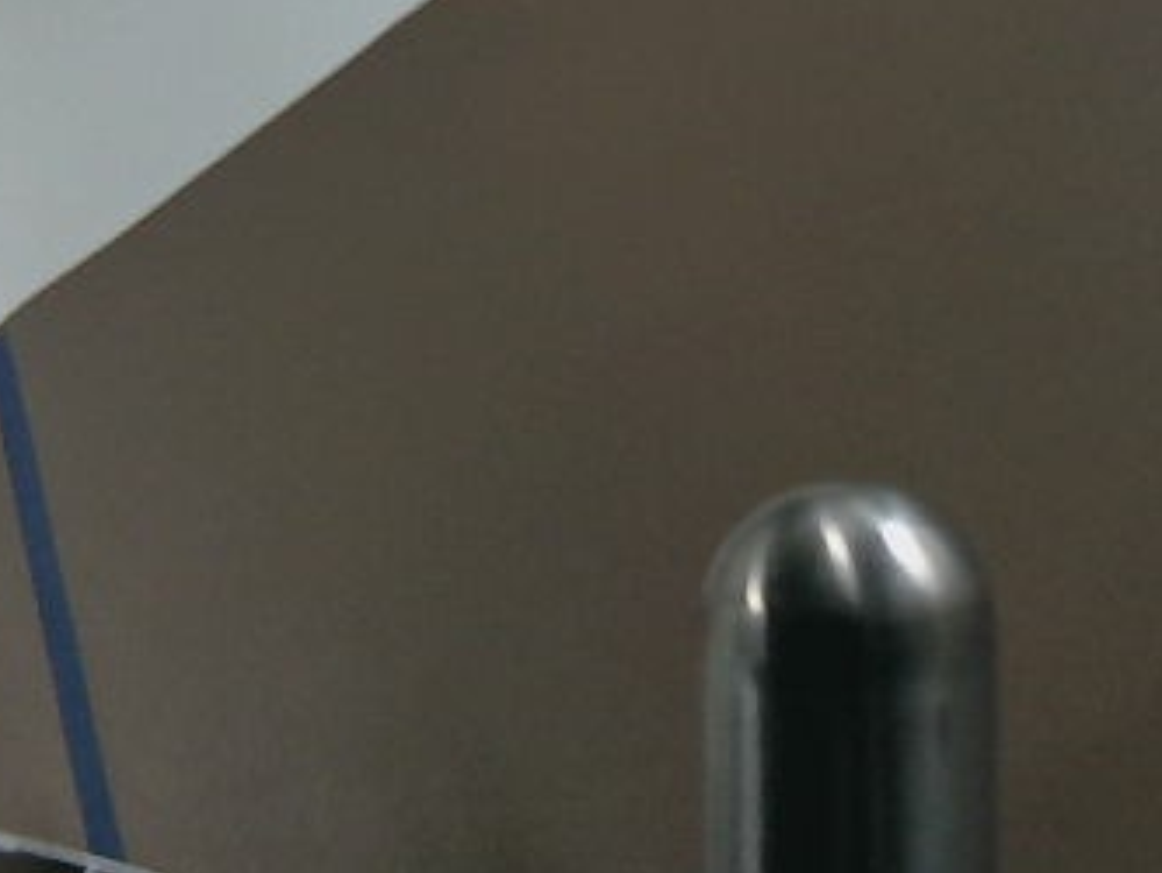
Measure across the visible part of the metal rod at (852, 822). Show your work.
True size ≈ 1.8 cm
Opposite edges: (710, 822), (989, 822)
Apparent size = 989 − 710 = 279 px
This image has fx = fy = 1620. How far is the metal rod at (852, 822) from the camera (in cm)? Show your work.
Distance from the camera = focal length × true size ÷ apparent size = 1620 × 1.8 ÷ 279 = 10.5 cm
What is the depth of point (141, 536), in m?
0.466
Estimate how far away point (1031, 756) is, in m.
0.322
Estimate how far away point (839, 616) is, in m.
0.101
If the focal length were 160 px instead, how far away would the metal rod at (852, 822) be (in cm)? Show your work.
Distance from the camera = focal length × true size ÷ apparent size = 160 × 1.8 ÷ 279 = 1.0 cm
